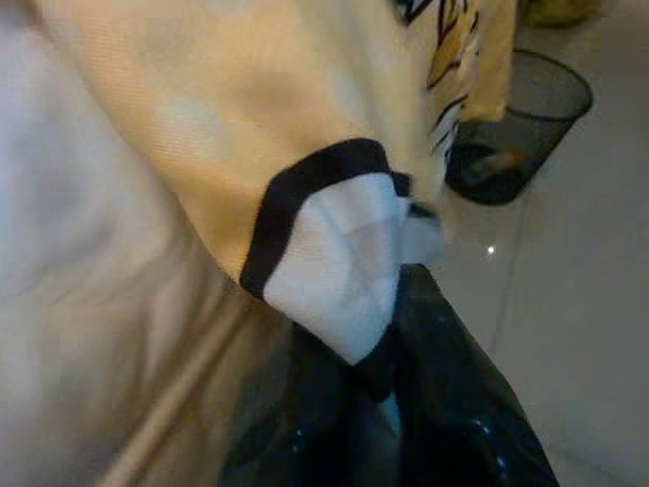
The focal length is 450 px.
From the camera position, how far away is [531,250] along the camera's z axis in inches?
33.98

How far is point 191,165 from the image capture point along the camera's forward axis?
67mm

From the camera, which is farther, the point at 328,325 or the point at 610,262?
the point at 610,262

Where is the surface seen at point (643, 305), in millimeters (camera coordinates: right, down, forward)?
(605, 118, 845)

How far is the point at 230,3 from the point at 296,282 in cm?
4.5

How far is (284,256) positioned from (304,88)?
0.090 feet

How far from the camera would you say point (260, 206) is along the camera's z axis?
66 mm

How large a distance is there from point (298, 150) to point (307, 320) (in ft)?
0.085

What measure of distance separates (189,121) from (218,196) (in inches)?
0.47

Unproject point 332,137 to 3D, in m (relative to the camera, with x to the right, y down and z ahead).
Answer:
(0.001, -0.017, 0.070)

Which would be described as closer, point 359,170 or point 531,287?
point 359,170

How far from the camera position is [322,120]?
70mm

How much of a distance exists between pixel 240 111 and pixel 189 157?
0.011 metres

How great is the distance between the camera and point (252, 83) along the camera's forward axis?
2.73 inches

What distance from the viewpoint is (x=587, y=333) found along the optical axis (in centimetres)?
81.6

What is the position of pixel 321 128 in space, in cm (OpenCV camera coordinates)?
(-0.1, -1.8, 7.0)

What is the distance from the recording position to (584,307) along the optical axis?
0.831 meters

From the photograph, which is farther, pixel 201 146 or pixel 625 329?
pixel 625 329

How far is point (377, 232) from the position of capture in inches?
2.63

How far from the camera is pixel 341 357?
66 millimetres
